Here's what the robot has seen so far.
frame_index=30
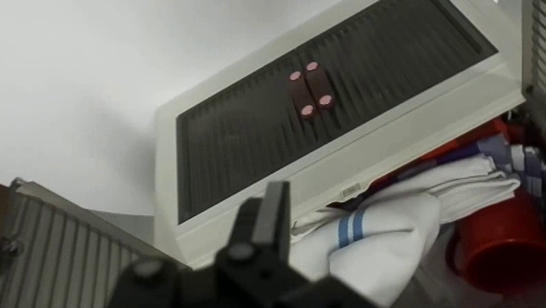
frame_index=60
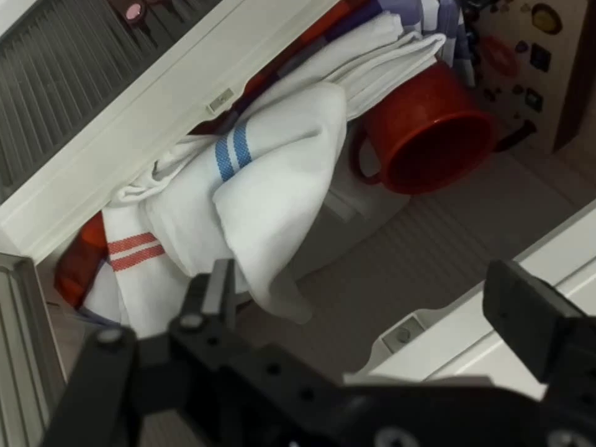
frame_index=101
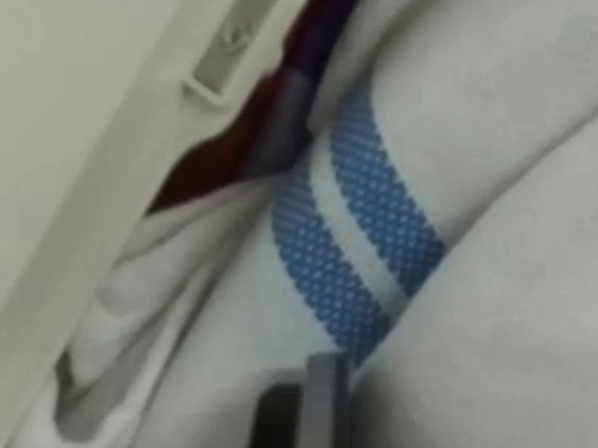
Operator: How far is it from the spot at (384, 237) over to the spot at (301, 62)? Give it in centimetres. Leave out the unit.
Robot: 5.8
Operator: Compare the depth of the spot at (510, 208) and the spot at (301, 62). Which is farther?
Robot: spot at (301, 62)
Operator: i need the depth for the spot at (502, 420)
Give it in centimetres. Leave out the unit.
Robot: 14.5
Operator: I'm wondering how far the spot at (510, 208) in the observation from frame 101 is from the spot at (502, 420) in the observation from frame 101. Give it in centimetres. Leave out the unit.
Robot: 3.1
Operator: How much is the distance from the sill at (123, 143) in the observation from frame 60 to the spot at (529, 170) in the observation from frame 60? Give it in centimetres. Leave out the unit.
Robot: 39.6
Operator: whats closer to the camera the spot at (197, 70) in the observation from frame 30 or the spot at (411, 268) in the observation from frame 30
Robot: spot at (411, 268) in the observation from frame 30
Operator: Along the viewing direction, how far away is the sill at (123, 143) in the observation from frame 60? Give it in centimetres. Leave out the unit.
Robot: 32.9
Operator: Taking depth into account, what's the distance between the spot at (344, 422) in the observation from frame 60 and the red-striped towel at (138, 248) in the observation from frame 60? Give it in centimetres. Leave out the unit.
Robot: 30.6
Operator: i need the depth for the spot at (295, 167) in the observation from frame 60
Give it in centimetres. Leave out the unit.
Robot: 29.8
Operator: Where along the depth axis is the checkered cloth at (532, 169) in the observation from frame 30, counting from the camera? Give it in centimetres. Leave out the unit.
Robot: 49.2
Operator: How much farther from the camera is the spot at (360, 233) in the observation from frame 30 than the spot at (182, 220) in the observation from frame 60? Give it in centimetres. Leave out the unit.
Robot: 15.5
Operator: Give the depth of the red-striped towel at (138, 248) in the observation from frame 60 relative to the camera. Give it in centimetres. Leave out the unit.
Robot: 35.2
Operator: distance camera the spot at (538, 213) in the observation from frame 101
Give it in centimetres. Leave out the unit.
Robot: 14.5
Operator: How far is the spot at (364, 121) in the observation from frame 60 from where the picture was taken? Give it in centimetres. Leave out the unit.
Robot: 37.3
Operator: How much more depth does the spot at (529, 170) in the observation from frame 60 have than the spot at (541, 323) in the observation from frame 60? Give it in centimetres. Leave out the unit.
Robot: 34.7
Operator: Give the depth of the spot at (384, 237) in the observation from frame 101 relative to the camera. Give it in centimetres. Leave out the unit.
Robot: 16.0
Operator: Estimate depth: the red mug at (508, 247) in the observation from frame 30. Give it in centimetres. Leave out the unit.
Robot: 49.5
